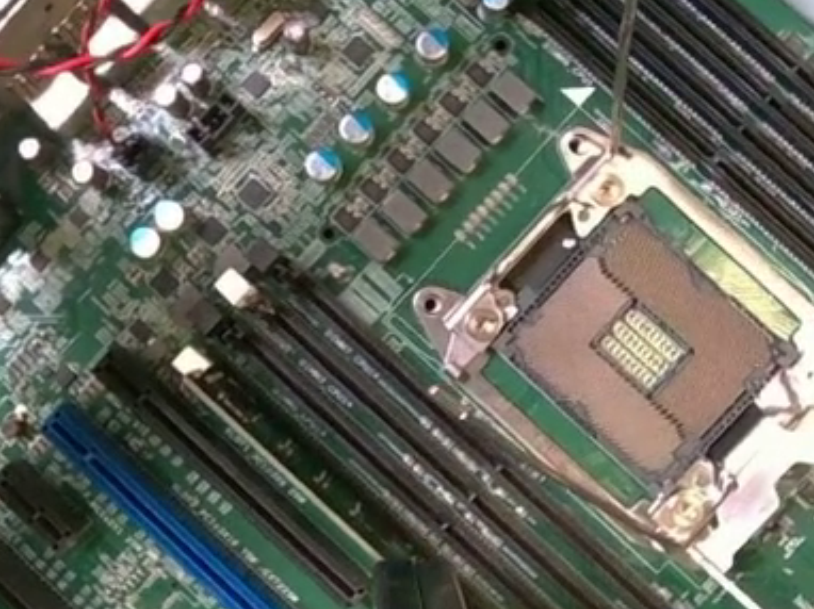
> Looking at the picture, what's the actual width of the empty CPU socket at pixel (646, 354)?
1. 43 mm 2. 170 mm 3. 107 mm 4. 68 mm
4.
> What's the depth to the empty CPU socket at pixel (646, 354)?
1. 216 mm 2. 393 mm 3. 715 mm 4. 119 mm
1.
